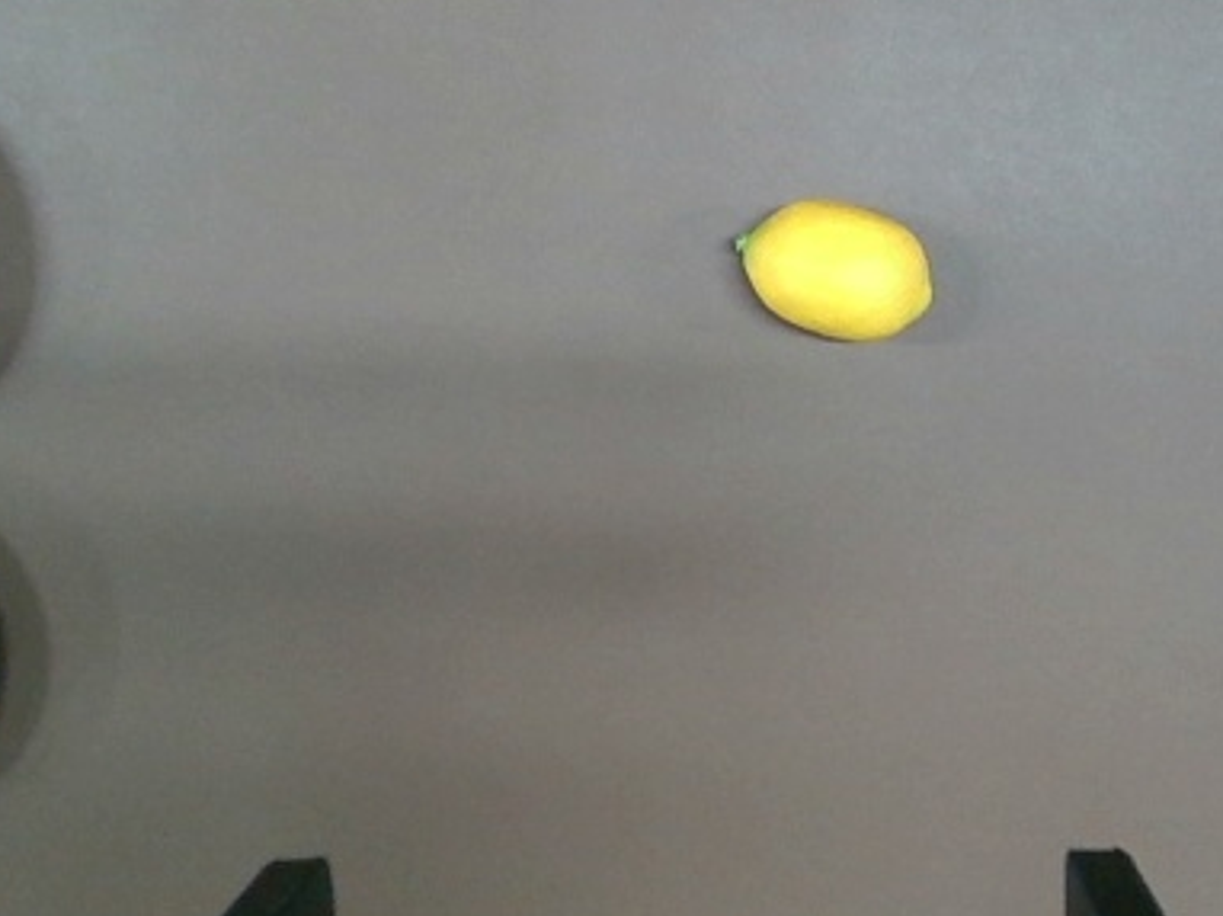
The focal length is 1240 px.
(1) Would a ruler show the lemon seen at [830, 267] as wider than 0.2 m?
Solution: no
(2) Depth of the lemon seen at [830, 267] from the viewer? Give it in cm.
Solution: roughly 55.6 cm
